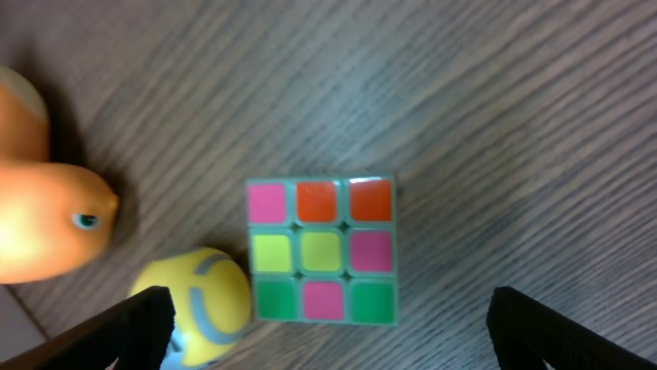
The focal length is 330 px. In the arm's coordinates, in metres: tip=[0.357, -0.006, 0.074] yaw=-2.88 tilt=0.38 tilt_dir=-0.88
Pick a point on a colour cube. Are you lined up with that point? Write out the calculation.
Colour cube: pixel (322, 241)
Where the gripper would land: (338, 272)
Offset right in the picture ≈ -0.006 m
Offset up in the picture ≈ 0.012 m
Picture right, in the arm's axes = (cos(yaw), sin(yaw)) = (cos(-2.88), sin(-2.88)) = (-0.966, -0.259)
Picture up, in the arm's axes = (-sin(yaw), cos(yaw)) = (0.259, -0.966)
Move = offset right × picture right + offset up × picture up = -0.006 × (-0.966, -0.259) + 0.012 × (0.259, -0.966) = (0.009, -0.010) m
Target = tip + move = (0.357, -0.006) + (0.009, -0.010) = (0.366, -0.016) m
Length of the move = √(0.009² + (-0.010)²) = 0.013 m
Lined up (within 0.02 m)? 0.013 < 0.02, so yes
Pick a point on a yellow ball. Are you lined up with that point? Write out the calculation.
Yellow ball: pixel (201, 275)
Where the gripper would land: (338, 272)
Offset right in the picture ≈ -0.064 m
Offset up in the picture ≈ -0.012 m
Picture right, in the arm's axes = (cos(yaw), sin(yaw)) = (cos(-2.88), sin(-2.88)) = (-0.966, -0.259)
Picture up, in the arm's axes = (-sin(yaw), cos(yaw)) = (0.259, -0.966)
Move = offset right × picture right + offset up × picture up = -0.064 × (-0.966, -0.259) + (-0.012) × (0.259, -0.966) = (0.059, 0.028) m
Target = tip + move = (0.357, -0.006) + (0.059, 0.028) = (0.416, 0.022) m
Length of the move = √(0.059² + 0.028²) = 0.065 m
Lined up (within 0.02 m)? 0.065 ≥ 0.02, so no
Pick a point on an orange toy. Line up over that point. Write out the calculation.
Orange toy: pixel (58, 199)
Where the gripper would land: (338, 272)
Offset right in the picture ≈ -0.139 m
Offset up in the picture ≈ 0.021 m
Picture right, in the arm's axes = (cos(yaw), sin(yaw)) = (cos(-2.88), sin(-2.88)) = (-0.966, -0.259)
Picture up, in the arm's axes = (-sin(yaw), cos(yaw)) = (0.259, -0.966)
Move = offset right × picture right + offset up × picture up = -0.139 × (-0.966, -0.259) + 0.021 × (0.259, -0.966) = (0.140, 0.016) m
Target = tip + move = (0.357, -0.006) + (0.140, 0.016) = (0.497, 0.010) m
Length of the move = √(0.140² + 0.016²) = 0.141 m
Already lined up (within 0.02 m)? 0.141 ≥ 0.02, so no
